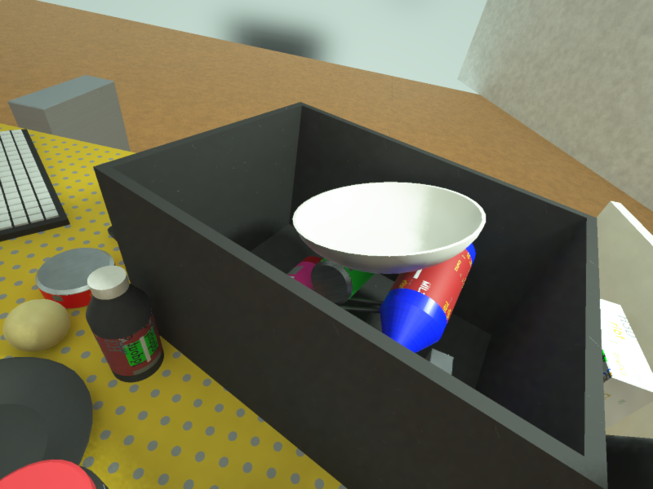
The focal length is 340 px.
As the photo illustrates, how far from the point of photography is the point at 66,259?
44.1 cm

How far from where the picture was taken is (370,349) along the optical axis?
0.202 meters

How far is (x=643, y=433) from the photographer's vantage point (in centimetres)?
50.0

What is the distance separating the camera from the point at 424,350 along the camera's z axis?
18.10 inches

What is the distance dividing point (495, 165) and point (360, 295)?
250.0cm

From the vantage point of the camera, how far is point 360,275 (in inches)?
14.87

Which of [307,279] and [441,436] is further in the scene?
[307,279]

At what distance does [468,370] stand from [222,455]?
0.315 metres

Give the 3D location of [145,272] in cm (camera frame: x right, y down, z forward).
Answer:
(-18.3, 2.9, 34.2)

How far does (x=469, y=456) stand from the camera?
0.657 feet

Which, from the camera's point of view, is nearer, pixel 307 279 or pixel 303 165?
pixel 307 279

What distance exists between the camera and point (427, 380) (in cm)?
18.8

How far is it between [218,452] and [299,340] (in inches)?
7.38

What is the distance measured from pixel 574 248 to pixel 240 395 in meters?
0.384

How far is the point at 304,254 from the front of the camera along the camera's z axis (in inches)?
22.37

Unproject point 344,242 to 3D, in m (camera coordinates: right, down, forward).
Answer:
(0.020, -0.002, 0.390)

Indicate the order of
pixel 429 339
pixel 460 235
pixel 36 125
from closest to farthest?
pixel 429 339 → pixel 460 235 → pixel 36 125
